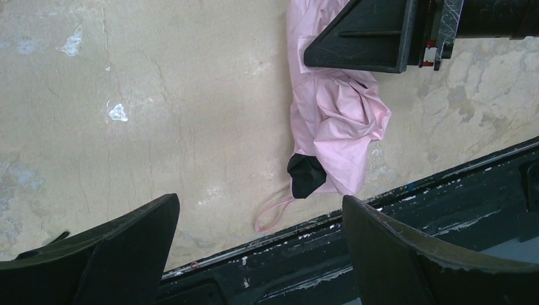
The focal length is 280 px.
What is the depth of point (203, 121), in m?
0.282
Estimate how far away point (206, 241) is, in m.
0.311
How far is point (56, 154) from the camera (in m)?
0.265
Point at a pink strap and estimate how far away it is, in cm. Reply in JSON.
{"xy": [276, 206], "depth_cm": 31.5}
